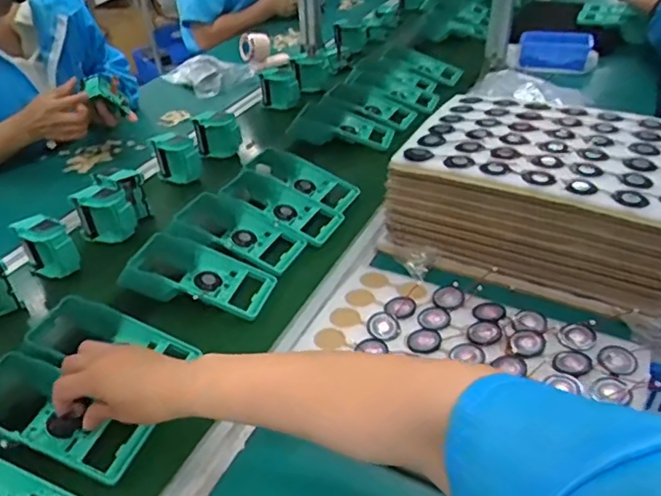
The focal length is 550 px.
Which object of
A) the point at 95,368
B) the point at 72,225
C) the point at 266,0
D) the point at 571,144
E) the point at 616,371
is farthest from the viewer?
the point at 266,0

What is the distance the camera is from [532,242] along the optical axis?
65.3 cm

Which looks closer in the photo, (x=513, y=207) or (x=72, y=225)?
(x=513, y=207)

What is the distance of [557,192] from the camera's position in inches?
24.20

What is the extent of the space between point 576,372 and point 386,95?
0.75 metres

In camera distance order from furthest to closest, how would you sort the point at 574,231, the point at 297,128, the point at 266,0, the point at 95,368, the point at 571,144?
the point at 266,0
the point at 297,128
the point at 571,144
the point at 574,231
the point at 95,368

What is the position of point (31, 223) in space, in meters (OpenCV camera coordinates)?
(-0.393, -0.031, 0.708)

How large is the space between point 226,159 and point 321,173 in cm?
22.2

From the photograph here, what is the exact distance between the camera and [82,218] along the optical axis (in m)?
0.80

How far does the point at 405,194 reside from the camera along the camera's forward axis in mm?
694

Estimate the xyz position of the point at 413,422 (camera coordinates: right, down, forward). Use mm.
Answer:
(58, 123, 383)

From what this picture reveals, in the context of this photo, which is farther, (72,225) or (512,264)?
(72,225)

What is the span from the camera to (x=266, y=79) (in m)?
1.19

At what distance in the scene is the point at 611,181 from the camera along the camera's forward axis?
622 millimetres

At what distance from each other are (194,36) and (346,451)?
5.578 ft

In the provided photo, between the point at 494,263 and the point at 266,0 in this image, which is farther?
the point at 266,0

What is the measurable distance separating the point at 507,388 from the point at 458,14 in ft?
4.91

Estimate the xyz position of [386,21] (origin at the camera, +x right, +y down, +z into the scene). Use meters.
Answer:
(0.157, -0.650, 1.692)

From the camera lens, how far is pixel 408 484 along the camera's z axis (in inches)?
18.59

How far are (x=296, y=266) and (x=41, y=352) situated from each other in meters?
0.35

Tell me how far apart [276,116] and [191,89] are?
0.23 m

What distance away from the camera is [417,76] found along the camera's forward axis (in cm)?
126.4

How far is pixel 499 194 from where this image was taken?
642 mm
